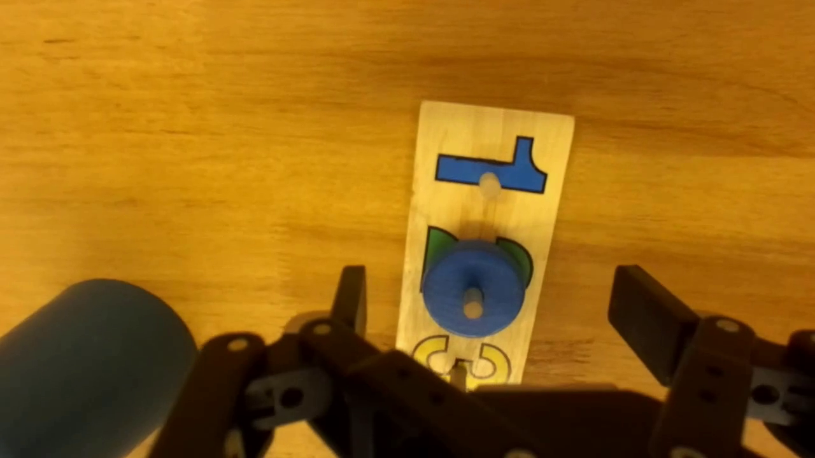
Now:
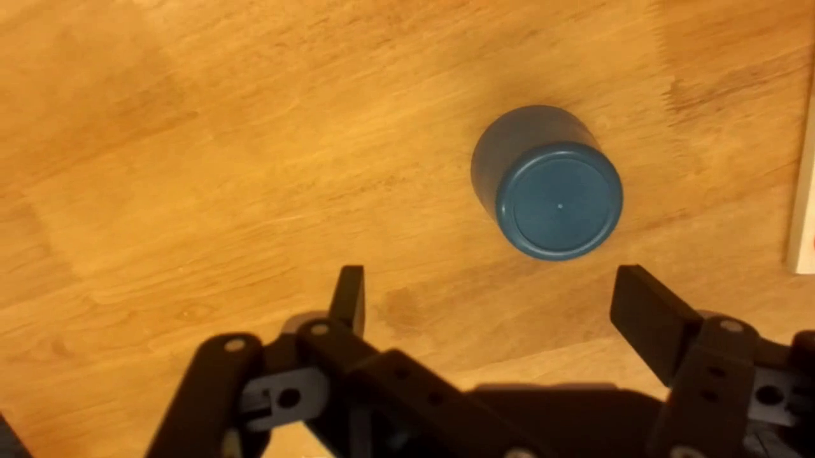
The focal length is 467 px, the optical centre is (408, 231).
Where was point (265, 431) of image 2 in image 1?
on the gripper
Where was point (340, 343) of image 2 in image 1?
on the gripper
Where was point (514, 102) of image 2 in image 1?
[92, 261]
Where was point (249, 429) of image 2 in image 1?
on the gripper
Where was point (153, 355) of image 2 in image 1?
out of view
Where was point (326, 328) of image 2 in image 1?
on the gripper
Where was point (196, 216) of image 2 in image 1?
out of view
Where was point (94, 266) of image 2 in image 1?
out of view
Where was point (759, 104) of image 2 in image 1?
hidden
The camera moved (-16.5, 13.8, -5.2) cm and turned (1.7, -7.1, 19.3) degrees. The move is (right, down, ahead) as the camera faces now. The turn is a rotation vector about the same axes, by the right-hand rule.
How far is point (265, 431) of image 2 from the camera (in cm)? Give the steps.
In image 1: it moves with the camera, so can't triangulate
Depth by eye ~ 11.2 cm
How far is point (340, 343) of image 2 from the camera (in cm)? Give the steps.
In image 1: it moves with the camera, so can't triangulate
Depth by eye ~ 10.8 cm
